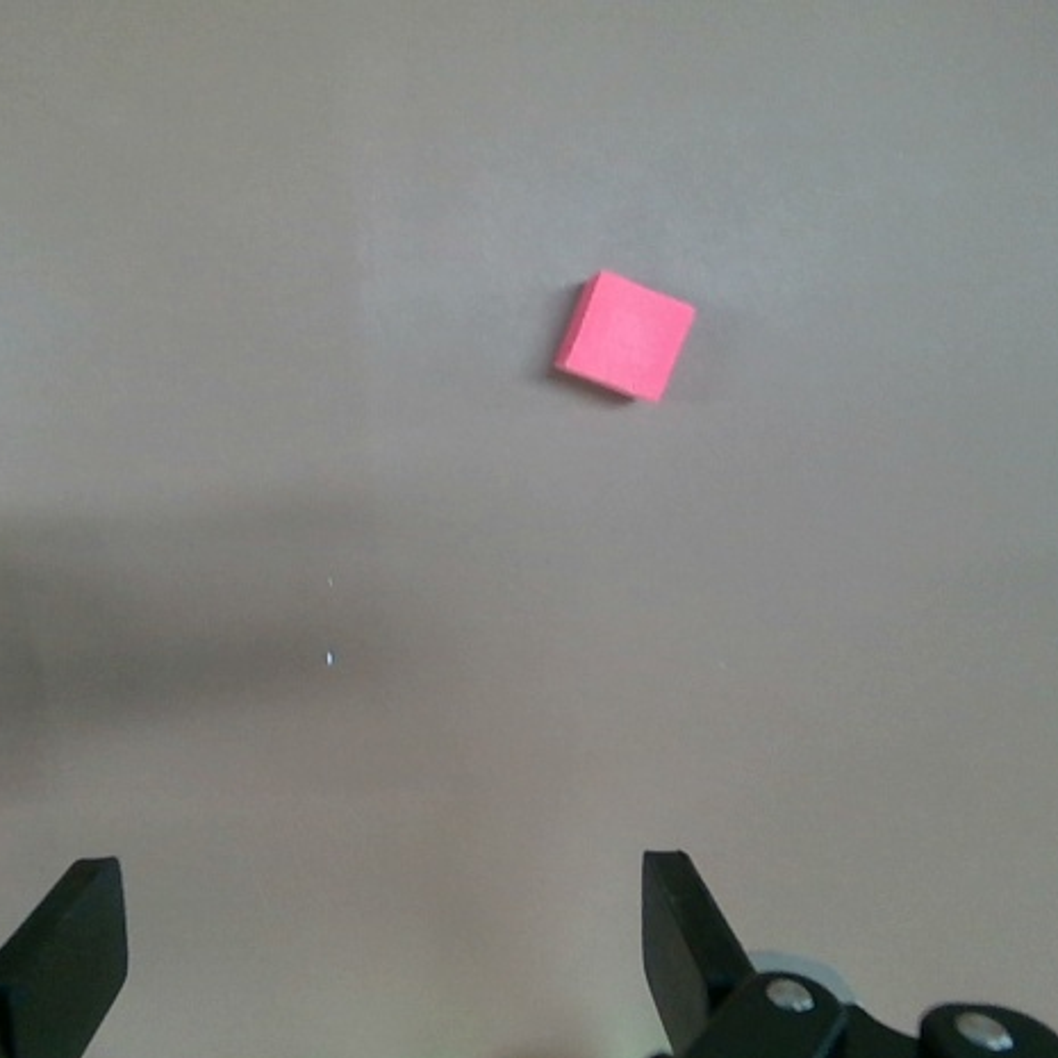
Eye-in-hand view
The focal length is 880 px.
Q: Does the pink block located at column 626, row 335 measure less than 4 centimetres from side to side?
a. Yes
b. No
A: b
